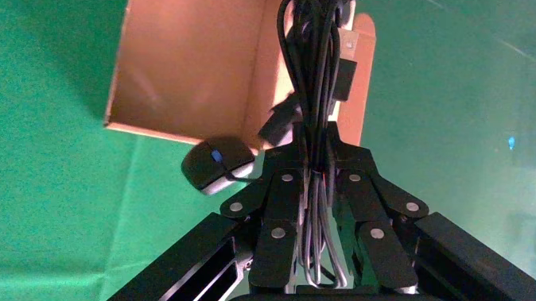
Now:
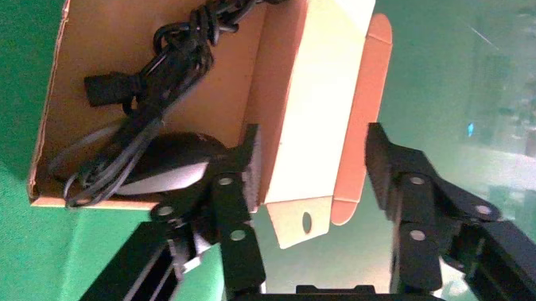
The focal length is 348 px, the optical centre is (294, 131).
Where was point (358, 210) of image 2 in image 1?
hidden
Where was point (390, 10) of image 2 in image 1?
[376, 14]
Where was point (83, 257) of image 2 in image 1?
[137, 181]
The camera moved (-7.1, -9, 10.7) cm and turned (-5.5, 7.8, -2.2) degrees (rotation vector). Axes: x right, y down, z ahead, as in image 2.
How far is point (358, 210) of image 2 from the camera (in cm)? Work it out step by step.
Match in image 1: hidden, so can't triangulate
Depth ≈ 51.6 cm
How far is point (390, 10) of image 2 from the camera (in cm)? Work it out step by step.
Match in image 1: (376, 14)
Lens distortion: small
Without the rotation = (376, 14) rotated by (5.5, -7.8, 2.2) degrees = (334, -19)
Shift in x = 334 − 390 = -56 px
Pixels from centre = 334 − 294 = 40 px
Depth = (focal length × move right − pixels from centre × move ahead) ÷ shift = (348 × (-7.1) − 40 × 10.7) ÷ (-56) = (-2470.8 − 428) ÷ (-56) = -2898.8 ÷ (-56) = 51.8 cm
